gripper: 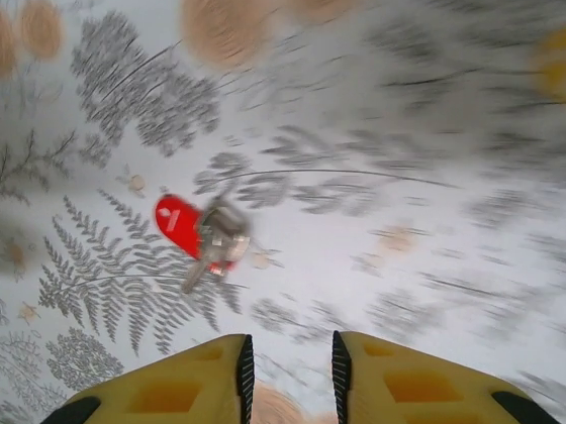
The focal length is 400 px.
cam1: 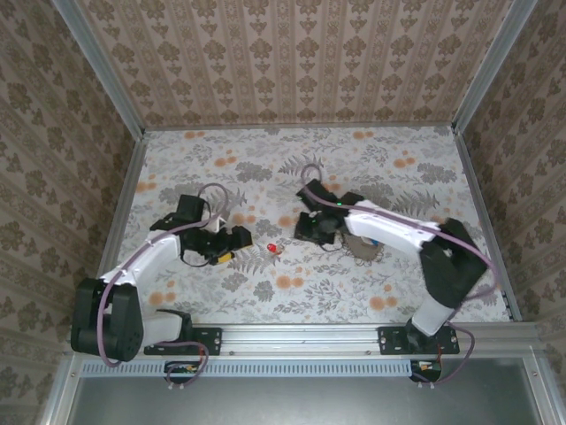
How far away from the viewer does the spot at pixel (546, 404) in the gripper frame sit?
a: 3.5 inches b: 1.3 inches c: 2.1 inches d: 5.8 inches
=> d: 5.8 inches
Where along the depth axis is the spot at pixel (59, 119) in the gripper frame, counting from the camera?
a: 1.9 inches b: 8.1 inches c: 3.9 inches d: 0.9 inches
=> b: 8.1 inches
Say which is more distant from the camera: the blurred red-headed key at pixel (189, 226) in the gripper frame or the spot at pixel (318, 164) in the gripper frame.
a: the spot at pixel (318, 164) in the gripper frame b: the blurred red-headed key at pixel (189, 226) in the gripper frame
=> b: the blurred red-headed key at pixel (189, 226) in the gripper frame
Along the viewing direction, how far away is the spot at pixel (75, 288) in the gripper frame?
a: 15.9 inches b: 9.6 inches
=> b: 9.6 inches
